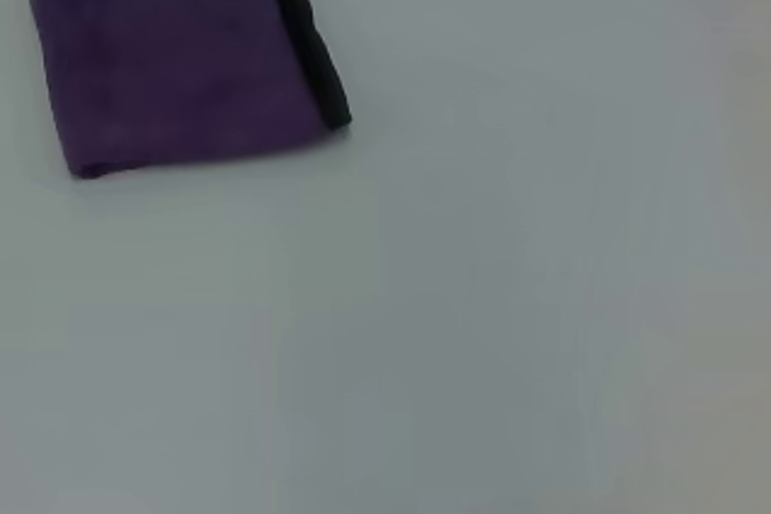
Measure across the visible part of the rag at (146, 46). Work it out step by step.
Physical size ~ 11.0 cm
Opposite edges: (45, 67), (311, 14)
Apparent size = sqrt((311 - 45)**2 + (67 - 14)**2) = 271 px
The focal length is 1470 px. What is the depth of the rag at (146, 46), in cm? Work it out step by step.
Depth = focal length * physical size / apparent size = 1470 * 11.0 / 271 = 59.7 cm
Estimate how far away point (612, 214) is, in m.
0.557
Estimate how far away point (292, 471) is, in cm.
50.2
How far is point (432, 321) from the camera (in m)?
0.533
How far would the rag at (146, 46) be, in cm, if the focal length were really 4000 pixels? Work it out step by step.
Depth = focal length * physical size / apparent size = 4000 * 11.0 / 271 = 162.4 cm
